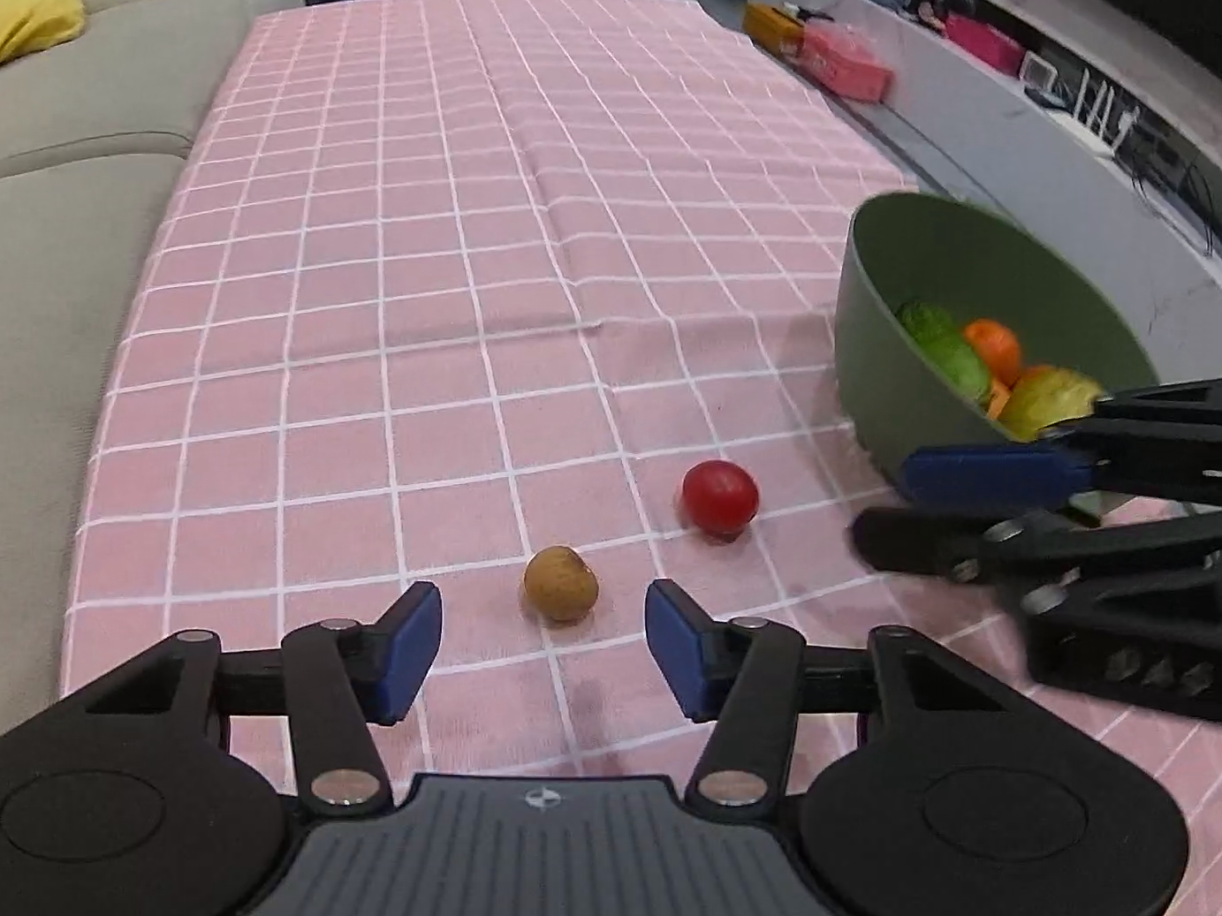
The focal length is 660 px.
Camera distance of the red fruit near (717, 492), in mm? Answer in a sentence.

The range from the camera to the red fruit near (717, 492) is 245mm.

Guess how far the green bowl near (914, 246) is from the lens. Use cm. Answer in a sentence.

Along the camera's viewing axis, the green bowl near (914, 246) is 31.2cm out.

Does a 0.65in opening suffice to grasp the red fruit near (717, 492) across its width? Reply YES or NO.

NO.

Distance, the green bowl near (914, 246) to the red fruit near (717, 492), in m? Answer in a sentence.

The red fruit near (717, 492) lies at a distance from the green bowl near (914, 246) of about 0.200m.

